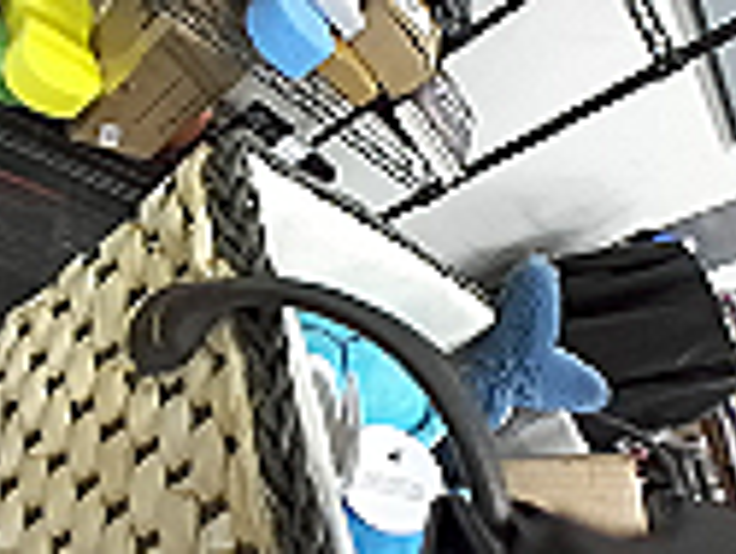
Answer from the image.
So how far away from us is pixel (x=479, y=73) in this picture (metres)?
1.30 m
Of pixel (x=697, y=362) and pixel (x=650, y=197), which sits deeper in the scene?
pixel (x=650, y=197)
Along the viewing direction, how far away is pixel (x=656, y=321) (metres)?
1.48 m
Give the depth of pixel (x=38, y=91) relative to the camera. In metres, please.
0.77 m
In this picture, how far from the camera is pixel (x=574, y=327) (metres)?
1.62 m
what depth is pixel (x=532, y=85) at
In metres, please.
1.33 m
